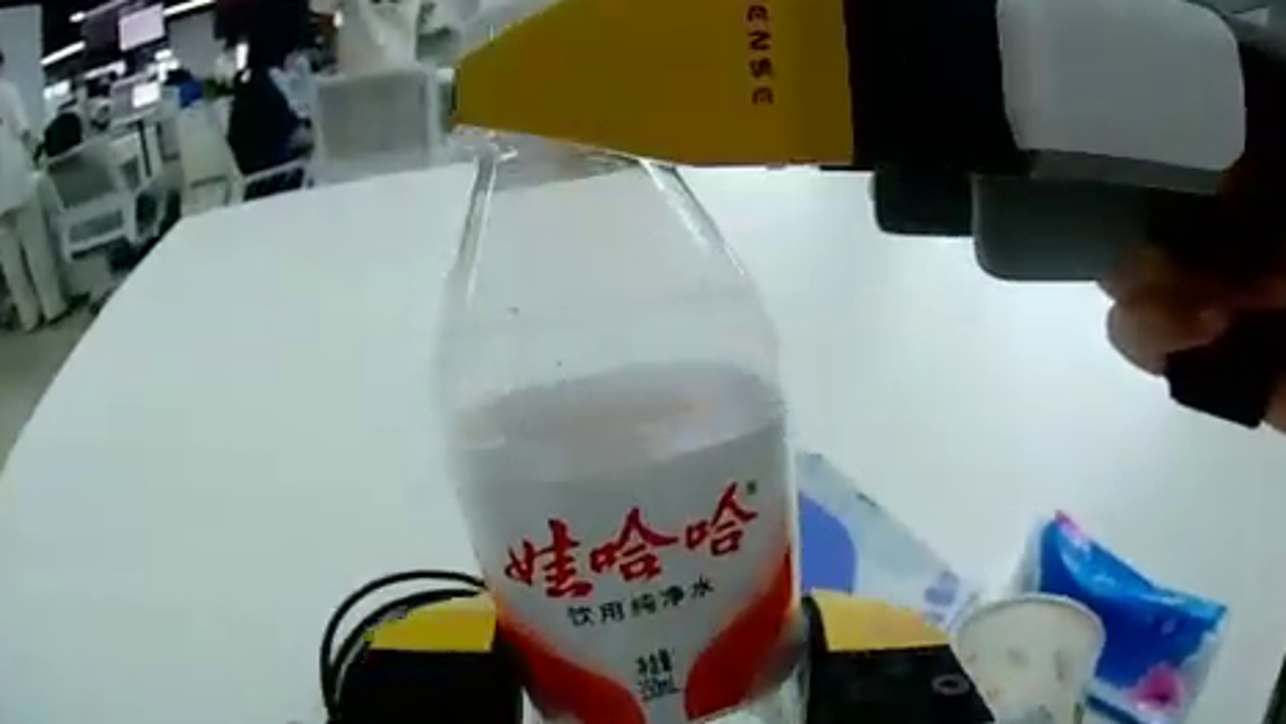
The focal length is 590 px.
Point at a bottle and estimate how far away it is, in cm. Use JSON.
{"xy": [604, 359], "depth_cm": 7.5}
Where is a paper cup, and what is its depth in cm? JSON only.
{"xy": [1028, 648], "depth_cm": 16.3}
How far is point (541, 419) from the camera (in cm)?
7.4
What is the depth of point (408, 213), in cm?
72.7
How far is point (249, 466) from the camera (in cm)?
31.1
